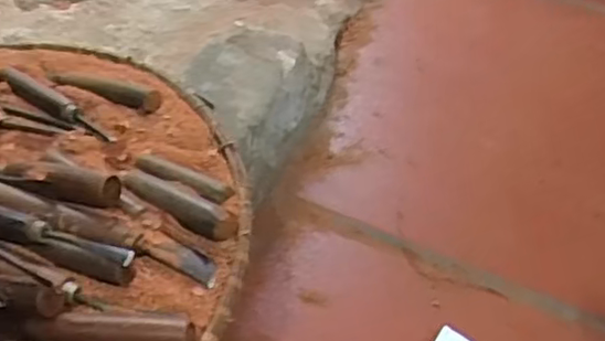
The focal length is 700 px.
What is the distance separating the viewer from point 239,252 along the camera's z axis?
21.26 inches

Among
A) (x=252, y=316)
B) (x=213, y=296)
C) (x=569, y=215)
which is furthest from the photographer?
(x=569, y=215)

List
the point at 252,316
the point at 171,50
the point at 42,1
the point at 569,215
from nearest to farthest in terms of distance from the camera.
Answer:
the point at 252,316, the point at 569,215, the point at 171,50, the point at 42,1

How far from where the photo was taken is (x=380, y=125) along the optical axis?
797 millimetres

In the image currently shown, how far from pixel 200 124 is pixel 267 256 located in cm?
14.5

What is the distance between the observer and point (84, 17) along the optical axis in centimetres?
90.3

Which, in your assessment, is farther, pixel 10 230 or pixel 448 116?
pixel 448 116

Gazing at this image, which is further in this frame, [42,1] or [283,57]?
[42,1]

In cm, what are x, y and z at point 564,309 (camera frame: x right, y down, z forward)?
(23.7, 12.6, 63.6)

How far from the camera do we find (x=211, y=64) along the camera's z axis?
72.1 centimetres

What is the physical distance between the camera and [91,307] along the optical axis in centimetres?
51.1

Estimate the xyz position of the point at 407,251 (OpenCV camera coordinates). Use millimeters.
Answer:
(103, 79, 689)

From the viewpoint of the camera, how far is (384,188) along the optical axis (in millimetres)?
741

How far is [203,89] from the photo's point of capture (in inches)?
27.20

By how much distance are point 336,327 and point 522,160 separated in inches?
11.45

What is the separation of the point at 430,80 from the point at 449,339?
1.144 feet

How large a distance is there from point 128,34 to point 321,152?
0.301 metres

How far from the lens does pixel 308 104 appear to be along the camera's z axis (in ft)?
2.574

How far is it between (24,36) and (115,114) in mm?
301

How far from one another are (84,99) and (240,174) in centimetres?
18.0

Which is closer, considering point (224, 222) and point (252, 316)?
point (224, 222)

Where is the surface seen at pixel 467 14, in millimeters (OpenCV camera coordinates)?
(215, -203, 916)

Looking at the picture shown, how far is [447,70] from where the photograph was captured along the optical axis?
843mm
